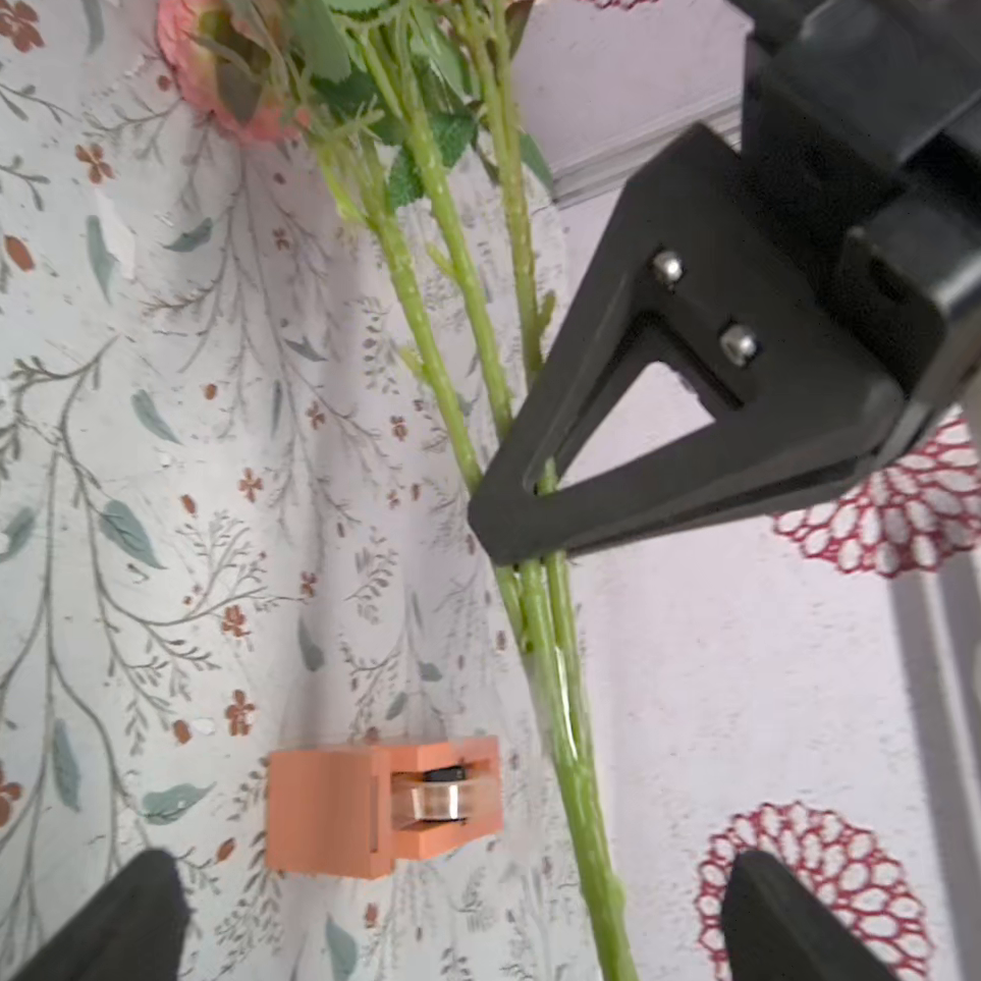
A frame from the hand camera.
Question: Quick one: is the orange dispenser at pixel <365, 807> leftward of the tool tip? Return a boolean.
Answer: true

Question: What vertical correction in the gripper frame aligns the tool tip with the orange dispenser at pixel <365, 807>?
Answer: 13.1 centimeters down

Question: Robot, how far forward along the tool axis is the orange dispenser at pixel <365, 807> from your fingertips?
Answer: roughly 12.7 centimeters

